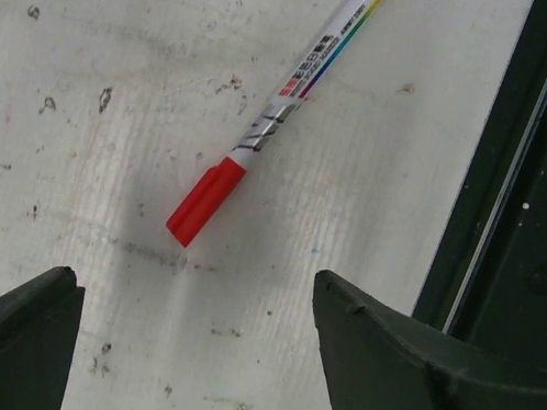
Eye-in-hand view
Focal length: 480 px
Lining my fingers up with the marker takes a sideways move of 1.0 cm right.
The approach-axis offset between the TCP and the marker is 5.7 cm.
